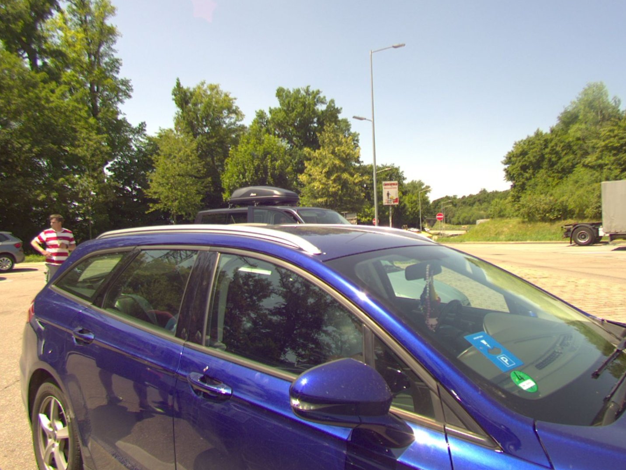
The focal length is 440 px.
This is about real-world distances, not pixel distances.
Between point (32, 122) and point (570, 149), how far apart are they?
50.5 meters

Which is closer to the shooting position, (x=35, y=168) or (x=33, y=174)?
(x=35, y=168)

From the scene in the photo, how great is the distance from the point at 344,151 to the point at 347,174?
127 centimetres

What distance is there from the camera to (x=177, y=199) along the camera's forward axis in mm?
32470

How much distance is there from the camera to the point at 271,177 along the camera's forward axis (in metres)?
34.8

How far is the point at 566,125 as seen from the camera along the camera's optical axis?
4912 centimetres

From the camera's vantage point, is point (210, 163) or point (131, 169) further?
point (210, 163)

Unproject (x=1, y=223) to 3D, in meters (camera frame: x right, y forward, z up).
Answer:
(-18.88, 26.32, 0.67)

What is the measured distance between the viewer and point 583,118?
139ft

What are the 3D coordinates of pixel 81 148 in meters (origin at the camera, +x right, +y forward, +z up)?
(-14.84, 27.71, 5.40)

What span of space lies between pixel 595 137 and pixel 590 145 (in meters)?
5.95

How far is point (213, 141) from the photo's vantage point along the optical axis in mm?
46492

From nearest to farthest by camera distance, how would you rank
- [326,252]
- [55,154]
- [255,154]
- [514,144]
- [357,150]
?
[326,252] → [357,150] → [55,154] → [255,154] → [514,144]

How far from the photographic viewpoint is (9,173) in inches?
1025

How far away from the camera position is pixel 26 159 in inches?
981

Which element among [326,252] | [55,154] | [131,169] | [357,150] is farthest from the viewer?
[131,169]

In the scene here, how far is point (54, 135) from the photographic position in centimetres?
2819

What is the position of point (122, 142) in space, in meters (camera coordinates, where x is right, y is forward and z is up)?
(-19.45, 44.17, 9.17)

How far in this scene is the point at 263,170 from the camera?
114ft

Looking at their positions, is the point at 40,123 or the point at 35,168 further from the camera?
the point at 40,123

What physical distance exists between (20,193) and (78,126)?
7519 mm

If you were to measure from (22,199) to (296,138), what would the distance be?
5492cm

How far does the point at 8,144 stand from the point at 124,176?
11.7 meters
